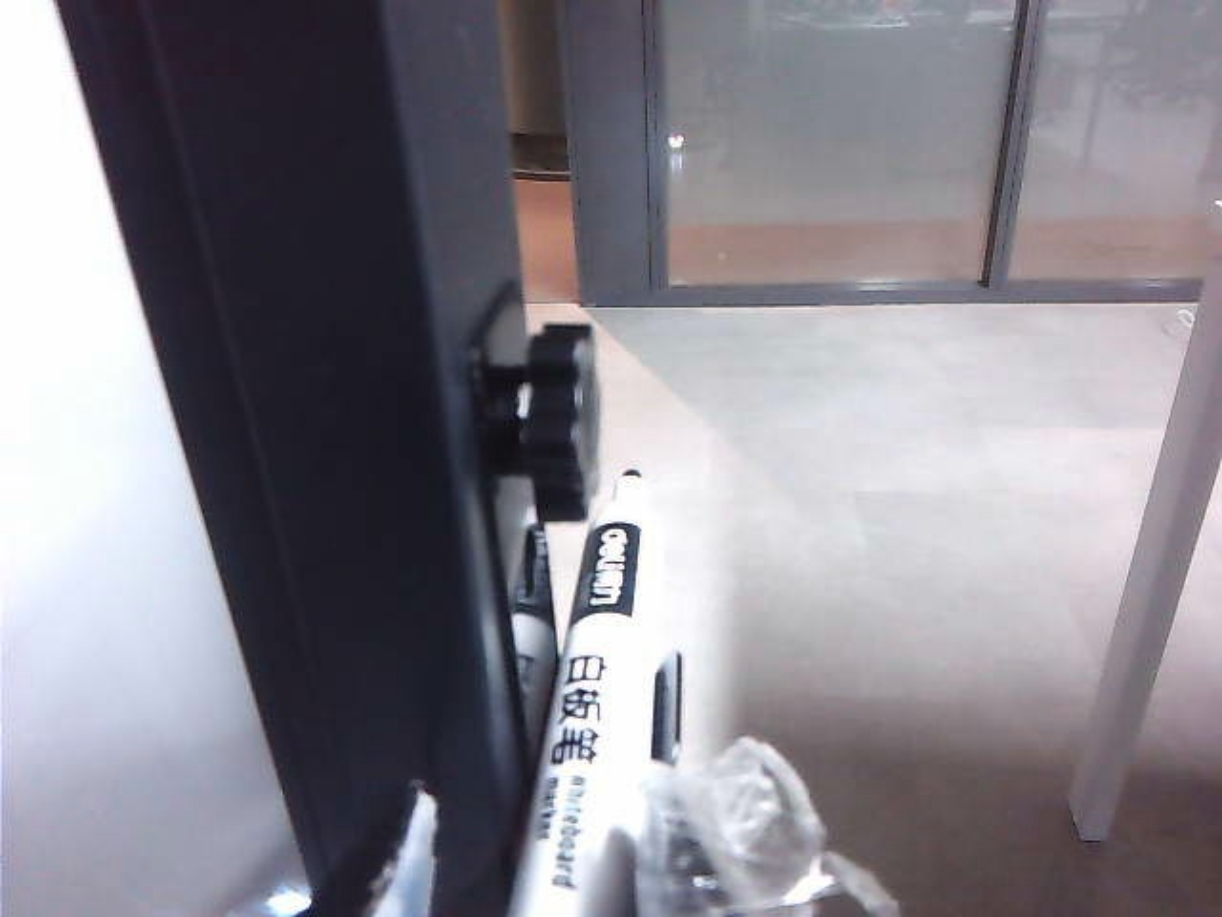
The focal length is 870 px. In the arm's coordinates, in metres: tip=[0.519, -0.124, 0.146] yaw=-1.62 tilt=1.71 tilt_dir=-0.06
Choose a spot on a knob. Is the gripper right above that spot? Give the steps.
Knob: at (545, 419)
Going straight down, the gripper lands at: (540, 793)
Offset right in the image ≈ 0.003 m
Offset up in the image ≈ 0.008 m
Image right, in the arm's axes = (cos(yaw), sin(yaw)) = (cos(-1.62), sin(-1.62)) = (-0.049, -0.999)
Image up, in the arm's axes = (-sin(yaw), cos(yaw)) = (0.999, -0.049)
Move = offset right · image right + offset up · image up = 0.003 · (-0.049, -0.999) + 0.008 · (0.999, -0.049) = (0.008, -0.003) m
Goal = tip + move = (0.519, -0.124) + (0.008, -0.003) = (0.527, -0.127) m
Distance to move = √(0.008² + (-0.003)²) = 0.009 m
Lined up (within 0.02 m)? 0.009 < 0.02, so yes
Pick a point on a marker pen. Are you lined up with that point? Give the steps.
Marker pen: at (589, 717)
Going straight down, the gripper lands at: (540, 793)
Offset right in the image ≈ 0.004 m
Offset up in the image ≈ 0.014 m
Image right, in the arm's axes = (cos(yaw), sin(yaw)) = (cos(-1.62), sin(-1.62)) = (-0.049, -0.999)
Image up, in the arm's axes = (-sin(yaw), cos(yaw)) = (0.999, -0.049)
Move = offset right · image right + offset up · image up = 0.004 · (-0.049, -0.999) + 0.014 · (0.999, -0.049) = (0.014, -0.005) m
Goal = tip + move = (0.519, -0.124) + (0.014, -0.005) = (0.533, -0.129) m
Distance to move = √(0.014² + (-0.005)²) = 0.015 m
Lined up (within 0.02 m)? 0.015 < 0.02, so yes
